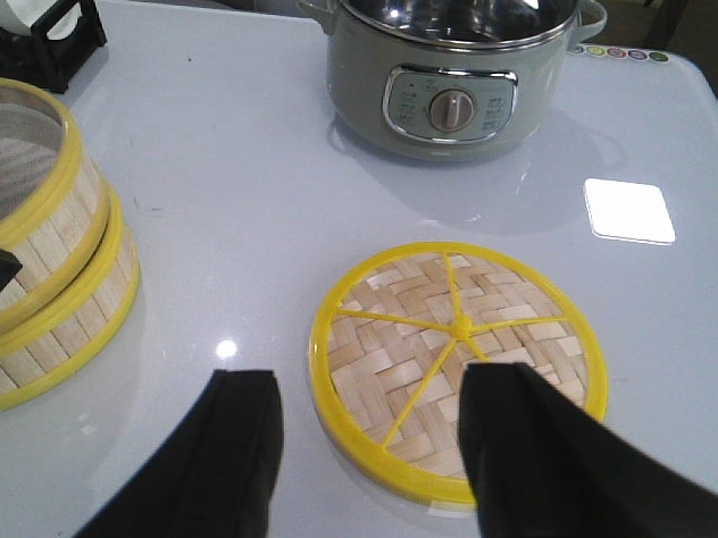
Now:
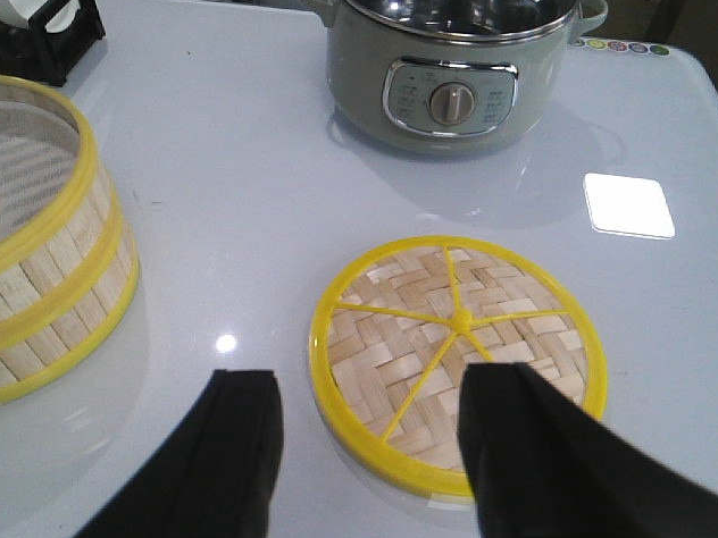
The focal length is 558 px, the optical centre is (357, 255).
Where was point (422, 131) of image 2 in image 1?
[422, 137]
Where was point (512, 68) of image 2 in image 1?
[512, 75]
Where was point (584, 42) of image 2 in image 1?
[583, 49]
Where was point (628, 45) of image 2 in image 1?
[628, 52]
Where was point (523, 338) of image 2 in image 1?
[522, 345]
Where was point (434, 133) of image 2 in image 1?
[434, 139]
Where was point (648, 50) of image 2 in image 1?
[647, 57]
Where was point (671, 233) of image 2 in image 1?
[672, 238]
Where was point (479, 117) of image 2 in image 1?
[479, 124]
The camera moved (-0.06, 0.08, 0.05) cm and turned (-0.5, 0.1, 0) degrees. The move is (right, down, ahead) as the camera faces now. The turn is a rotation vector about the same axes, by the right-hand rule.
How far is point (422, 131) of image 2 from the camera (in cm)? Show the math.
Same point in image 1: (422, 137)
Lens distortion: small
Without the rotation = (422, 137) rotated by (0.5, -0.1, 0) degrees = (421, 132)
Parallax in x = 421 - 422 = -1 px, too small to triangulate
Estimated depth ≈ 52.2 cm
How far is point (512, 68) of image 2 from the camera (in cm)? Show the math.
Same point in image 1: (512, 75)
Lens distortion: small
Without the rotation = (512, 75) rotated by (0.5, -0.1, 0) degrees = (511, 70)
Parallax in y = 70 - 68 = 2 px, too small to triangulate
Estimated depth ≈ 48.8 cm
